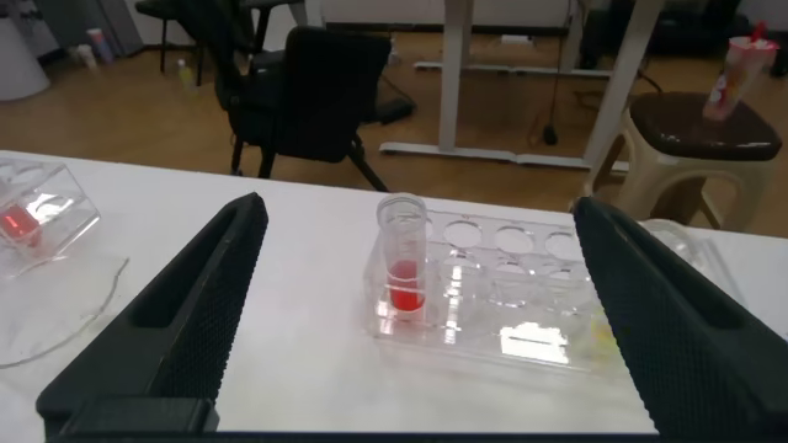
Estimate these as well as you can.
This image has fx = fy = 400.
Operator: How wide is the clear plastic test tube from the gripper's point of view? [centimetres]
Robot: 2.8 centimeters
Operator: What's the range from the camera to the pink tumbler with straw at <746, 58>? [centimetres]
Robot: 88.5 centimeters
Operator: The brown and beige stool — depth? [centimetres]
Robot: 95.1 centimeters
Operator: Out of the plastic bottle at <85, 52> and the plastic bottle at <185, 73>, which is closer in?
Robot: the plastic bottle at <185, 73>
